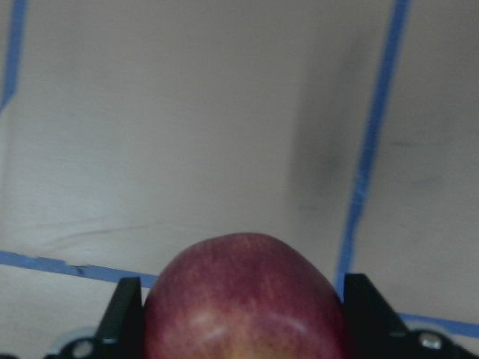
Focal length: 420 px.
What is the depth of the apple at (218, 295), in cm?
13.3
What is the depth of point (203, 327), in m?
0.119
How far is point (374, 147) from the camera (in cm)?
28.2
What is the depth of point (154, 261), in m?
0.298
